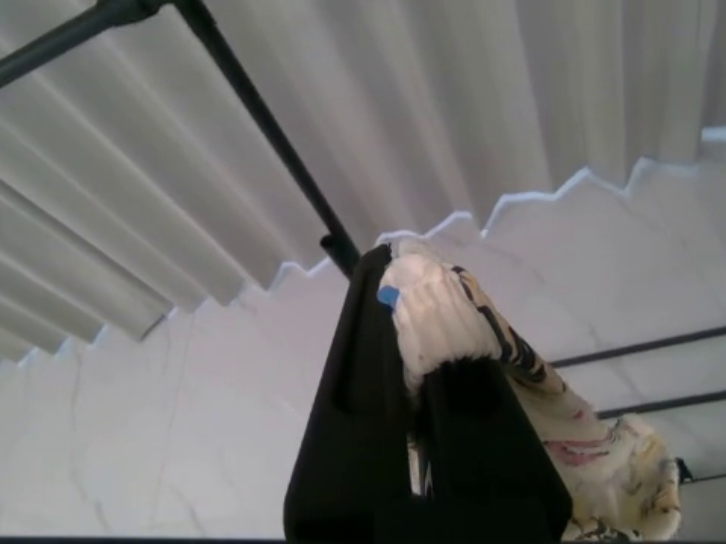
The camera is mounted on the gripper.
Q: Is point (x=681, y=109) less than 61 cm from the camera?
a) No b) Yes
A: a
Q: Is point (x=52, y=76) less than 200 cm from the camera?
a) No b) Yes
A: b
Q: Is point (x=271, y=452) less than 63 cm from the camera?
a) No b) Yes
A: a
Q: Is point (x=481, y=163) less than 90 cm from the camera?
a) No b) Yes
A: a
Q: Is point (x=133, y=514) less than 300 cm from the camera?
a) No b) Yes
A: b
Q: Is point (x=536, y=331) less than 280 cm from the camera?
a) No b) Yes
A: b
